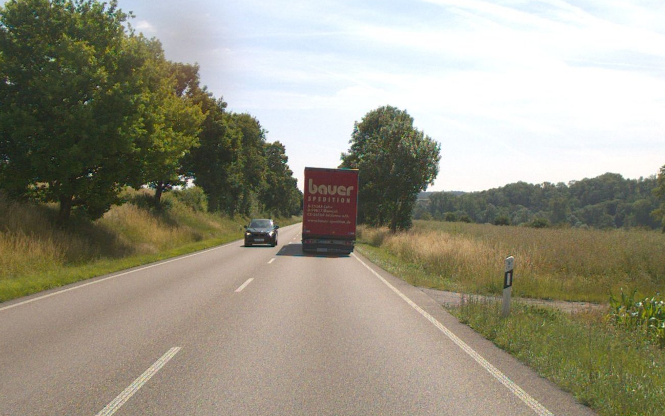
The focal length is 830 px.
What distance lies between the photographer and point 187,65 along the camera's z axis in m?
56.1

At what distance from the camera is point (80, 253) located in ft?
88.3

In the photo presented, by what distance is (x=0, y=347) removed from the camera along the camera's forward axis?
388 inches

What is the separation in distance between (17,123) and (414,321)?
19.4 meters

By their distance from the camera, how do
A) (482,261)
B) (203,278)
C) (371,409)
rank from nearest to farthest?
(371,409)
(203,278)
(482,261)

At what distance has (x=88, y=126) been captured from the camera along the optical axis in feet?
89.5

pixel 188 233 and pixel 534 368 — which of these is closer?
pixel 534 368

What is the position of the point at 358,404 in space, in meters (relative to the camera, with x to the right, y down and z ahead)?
(0.22, 1.58, 6.95)

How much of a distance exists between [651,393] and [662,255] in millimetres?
17766

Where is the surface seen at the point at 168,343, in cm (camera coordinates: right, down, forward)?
(-203, 160, 1023)

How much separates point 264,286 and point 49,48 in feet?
46.8

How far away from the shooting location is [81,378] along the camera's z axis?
7963 mm

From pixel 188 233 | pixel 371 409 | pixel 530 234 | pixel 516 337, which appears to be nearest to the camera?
pixel 371 409

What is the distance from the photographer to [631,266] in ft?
77.1

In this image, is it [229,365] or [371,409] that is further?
[229,365]

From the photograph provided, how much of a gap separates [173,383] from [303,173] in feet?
100

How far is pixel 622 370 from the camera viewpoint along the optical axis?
25.9 ft

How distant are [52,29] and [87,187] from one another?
5932 millimetres

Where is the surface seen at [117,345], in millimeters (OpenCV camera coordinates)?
(-2620, 1597, 10049)

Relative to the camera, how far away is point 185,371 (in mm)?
8374

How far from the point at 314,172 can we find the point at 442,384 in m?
30.4

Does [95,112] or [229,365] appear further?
[95,112]

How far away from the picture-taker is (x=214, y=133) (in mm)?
54877
